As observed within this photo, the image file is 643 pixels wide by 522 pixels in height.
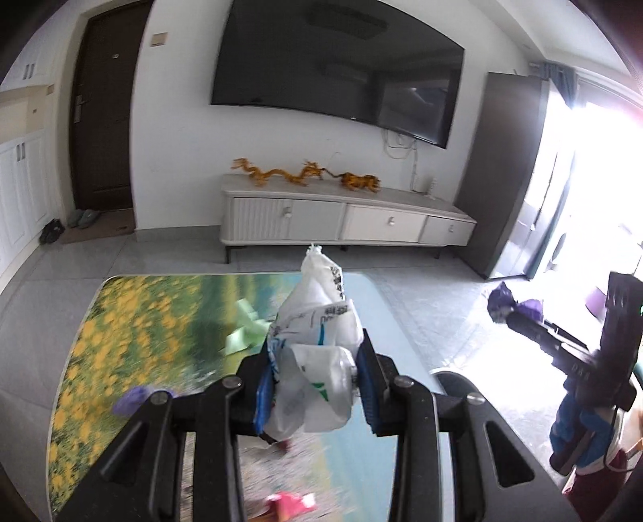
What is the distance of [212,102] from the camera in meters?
0.95

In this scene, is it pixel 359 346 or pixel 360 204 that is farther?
pixel 360 204

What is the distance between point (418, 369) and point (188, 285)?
43.2cm

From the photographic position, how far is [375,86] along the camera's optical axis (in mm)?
1123

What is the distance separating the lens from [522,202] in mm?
1274

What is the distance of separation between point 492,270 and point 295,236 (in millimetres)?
1531

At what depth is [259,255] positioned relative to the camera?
1.38 meters

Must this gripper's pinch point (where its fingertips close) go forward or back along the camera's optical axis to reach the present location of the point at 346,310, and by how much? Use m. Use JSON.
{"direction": "back", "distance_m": 0.022}

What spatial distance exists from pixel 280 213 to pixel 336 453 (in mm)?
1111

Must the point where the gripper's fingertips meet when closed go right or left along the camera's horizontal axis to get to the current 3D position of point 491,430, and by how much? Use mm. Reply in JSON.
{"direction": "right", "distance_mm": 54}

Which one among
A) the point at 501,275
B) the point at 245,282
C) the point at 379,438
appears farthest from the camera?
the point at 501,275

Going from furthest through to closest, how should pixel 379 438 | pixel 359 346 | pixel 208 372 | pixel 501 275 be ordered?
pixel 501 275 > pixel 208 372 > pixel 379 438 > pixel 359 346

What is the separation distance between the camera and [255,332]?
326mm

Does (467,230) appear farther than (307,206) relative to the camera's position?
Yes

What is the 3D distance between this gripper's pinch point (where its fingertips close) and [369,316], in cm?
32.5

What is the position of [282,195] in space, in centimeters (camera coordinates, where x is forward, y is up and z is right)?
(114.6, 36.4, -17.3)

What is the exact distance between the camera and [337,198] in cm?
124.7

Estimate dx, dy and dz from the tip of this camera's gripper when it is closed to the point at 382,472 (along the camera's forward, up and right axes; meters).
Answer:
(0.080, -0.203, 0.076)

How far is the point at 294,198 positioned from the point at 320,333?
1.14m

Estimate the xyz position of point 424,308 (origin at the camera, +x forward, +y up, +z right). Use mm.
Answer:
(1253, -204, 579)

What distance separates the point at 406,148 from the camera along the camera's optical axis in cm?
149.0

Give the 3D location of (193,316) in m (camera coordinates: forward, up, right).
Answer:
(0.364, -0.075, -0.204)

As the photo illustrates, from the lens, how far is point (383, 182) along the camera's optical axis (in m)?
1.60

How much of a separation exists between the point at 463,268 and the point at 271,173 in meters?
1.61

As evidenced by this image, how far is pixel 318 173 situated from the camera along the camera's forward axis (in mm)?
1315

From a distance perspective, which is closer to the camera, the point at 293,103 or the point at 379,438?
the point at 379,438

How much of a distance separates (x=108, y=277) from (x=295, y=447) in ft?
4.37
